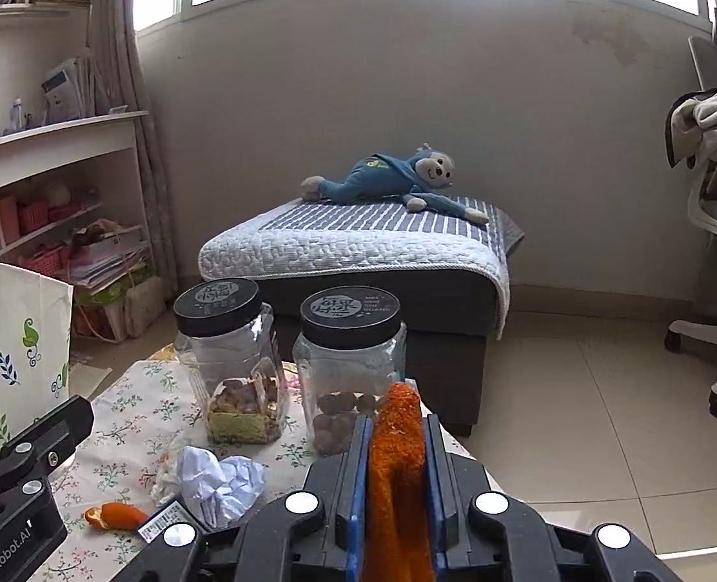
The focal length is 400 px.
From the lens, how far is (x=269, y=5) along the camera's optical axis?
999 millimetres

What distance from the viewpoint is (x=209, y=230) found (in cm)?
134.6

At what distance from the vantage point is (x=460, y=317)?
605 mm

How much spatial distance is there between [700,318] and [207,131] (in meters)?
1.781

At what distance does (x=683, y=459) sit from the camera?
1.850 ft

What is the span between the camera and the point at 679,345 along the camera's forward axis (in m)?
0.909

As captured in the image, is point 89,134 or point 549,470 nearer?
point 549,470

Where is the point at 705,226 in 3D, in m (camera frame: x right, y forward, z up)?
(0.904, 0.748, 0.203)

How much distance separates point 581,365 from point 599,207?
0.488 metres

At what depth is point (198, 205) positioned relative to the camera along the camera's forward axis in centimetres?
131.7

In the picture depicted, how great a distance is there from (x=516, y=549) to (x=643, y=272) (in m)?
1.348

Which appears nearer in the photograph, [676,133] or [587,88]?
[676,133]

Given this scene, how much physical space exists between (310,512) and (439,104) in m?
1.145

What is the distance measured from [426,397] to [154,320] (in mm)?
1030

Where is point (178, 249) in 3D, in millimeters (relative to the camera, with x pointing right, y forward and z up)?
(-685, 1408, 168)

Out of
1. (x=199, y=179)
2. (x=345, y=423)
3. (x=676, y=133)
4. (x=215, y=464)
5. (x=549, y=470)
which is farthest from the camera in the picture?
(x=199, y=179)

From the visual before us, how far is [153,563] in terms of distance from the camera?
0.168 feet

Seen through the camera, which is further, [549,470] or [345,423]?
[549,470]

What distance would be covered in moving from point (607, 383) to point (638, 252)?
494mm

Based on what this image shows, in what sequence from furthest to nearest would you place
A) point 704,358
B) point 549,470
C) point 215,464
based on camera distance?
point 704,358 → point 549,470 → point 215,464

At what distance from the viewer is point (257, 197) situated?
1262 mm

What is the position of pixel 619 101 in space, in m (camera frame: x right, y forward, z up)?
(0.735, 0.883, 0.582)

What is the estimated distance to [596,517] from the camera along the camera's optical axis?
50.8cm
